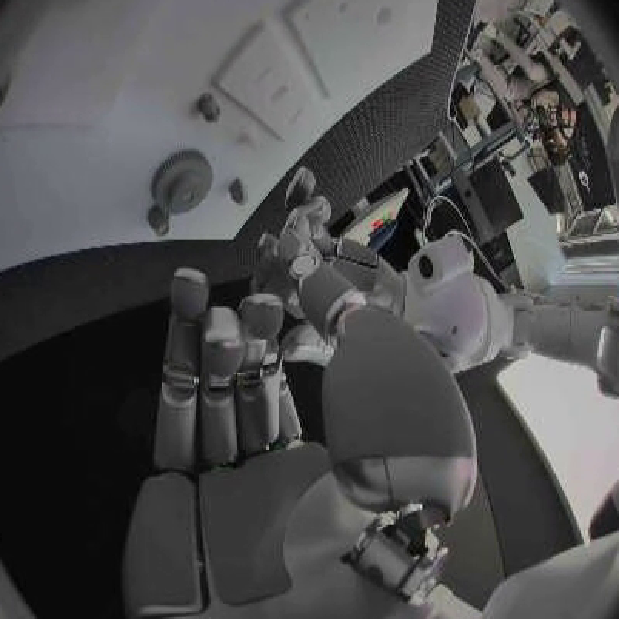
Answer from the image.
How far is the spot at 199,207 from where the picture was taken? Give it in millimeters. 209 millimeters
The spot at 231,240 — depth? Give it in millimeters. 334 millimeters
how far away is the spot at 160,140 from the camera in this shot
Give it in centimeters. 11.4 centimeters
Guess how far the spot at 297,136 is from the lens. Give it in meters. 0.214 meters
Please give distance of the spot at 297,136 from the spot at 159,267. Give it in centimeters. 22.8 centimeters
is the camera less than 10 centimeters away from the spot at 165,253 Nope
